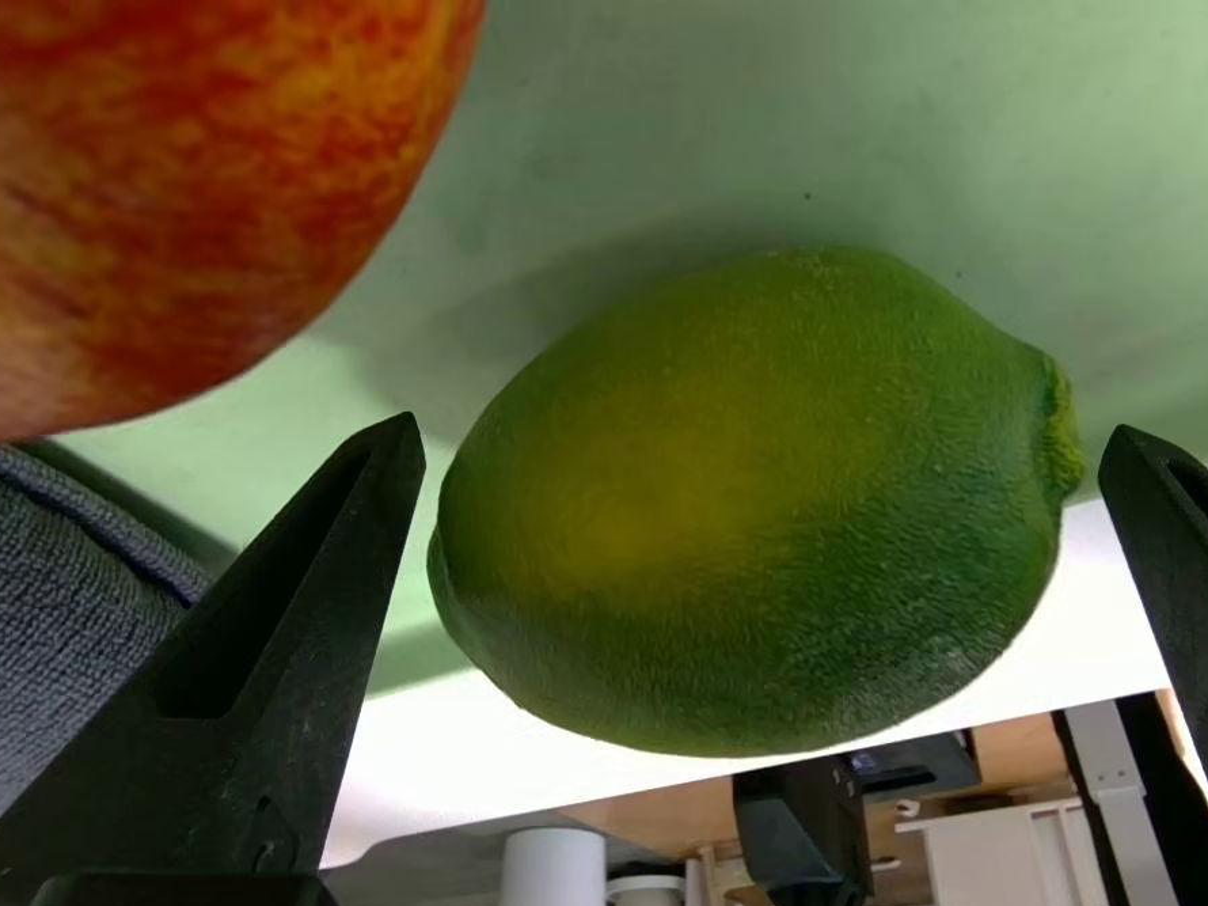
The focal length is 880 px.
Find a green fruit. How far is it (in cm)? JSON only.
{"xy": [752, 504], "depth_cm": 8.7}
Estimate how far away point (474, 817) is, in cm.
34.6
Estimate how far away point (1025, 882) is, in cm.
298.7
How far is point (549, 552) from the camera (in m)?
0.10
